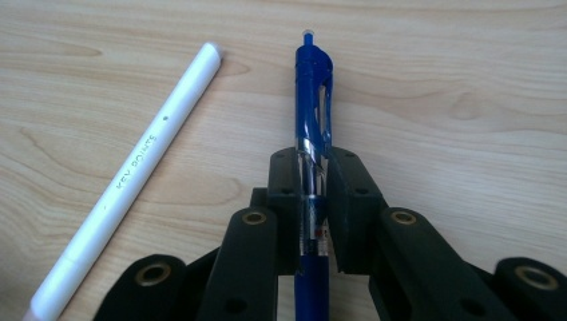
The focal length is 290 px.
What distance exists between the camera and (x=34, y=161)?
157 millimetres

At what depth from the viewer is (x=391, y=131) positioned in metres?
0.13

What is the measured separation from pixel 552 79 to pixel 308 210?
0.13 metres

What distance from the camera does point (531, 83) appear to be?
12.8 cm

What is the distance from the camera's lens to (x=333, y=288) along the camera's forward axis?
0.367 feet

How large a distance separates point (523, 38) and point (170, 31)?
0.19m

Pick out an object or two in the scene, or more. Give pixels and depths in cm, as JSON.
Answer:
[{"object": "white pen", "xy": [130, 177], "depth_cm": 13.1}, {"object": "blue pen", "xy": [312, 106], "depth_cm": 10.5}]

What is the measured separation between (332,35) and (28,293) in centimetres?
19.1

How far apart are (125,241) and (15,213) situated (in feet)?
0.22

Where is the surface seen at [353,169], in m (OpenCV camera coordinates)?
(0.021, 0.003, 0.087)

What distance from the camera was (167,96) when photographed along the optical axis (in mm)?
157

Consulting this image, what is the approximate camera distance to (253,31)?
16.4 cm

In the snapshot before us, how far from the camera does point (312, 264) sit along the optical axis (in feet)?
0.28

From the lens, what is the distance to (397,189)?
4.77 inches

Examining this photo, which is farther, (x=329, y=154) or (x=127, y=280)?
(x=329, y=154)

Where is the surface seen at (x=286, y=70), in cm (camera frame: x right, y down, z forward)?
(0.2, -4.7, 15.1)

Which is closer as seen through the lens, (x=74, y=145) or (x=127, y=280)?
(x=127, y=280)

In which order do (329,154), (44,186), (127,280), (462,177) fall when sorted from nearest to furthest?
1. (127,280)
2. (329,154)
3. (462,177)
4. (44,186)
